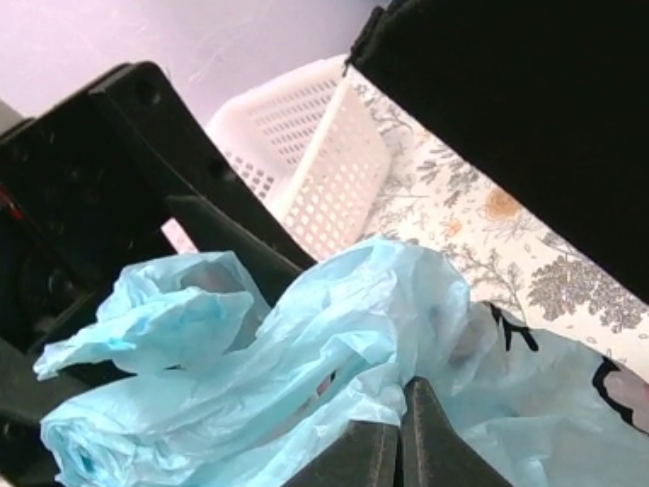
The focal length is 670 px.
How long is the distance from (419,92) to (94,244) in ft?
0.429

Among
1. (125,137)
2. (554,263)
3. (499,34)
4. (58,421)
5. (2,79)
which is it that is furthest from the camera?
(2,79)

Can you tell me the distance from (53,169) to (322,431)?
0.134 meters

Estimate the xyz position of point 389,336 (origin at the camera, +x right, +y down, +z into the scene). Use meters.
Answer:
(0.013, 0.018, 0.131)

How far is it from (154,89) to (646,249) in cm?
15.8

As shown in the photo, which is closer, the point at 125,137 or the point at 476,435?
the point at 476,435

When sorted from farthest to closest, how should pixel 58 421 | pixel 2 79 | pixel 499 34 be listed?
pixel 2 79, pixel 58 421, pixel 499 34

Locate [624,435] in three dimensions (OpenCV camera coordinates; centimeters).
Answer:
(7.8, 5.0, 16.3)

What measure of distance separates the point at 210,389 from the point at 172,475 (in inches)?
0.84

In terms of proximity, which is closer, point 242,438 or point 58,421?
point 242,438

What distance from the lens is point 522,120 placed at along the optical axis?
14.1 cm

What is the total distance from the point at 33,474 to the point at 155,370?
8.2 cm

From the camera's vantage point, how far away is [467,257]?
1.674 feet

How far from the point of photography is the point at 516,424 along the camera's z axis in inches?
5.87

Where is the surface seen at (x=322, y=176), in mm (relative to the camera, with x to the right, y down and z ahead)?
(0, -56, 579)

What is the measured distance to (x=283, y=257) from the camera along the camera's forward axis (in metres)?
0.217

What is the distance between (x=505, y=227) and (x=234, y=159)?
0.384 m

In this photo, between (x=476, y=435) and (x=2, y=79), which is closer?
(x=476, y=435)

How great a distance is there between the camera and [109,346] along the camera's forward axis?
0.147 metres

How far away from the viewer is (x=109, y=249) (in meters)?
0.229

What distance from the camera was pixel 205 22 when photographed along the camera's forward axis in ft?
2.646

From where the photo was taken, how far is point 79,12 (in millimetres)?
743

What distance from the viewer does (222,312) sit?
147 millimetres
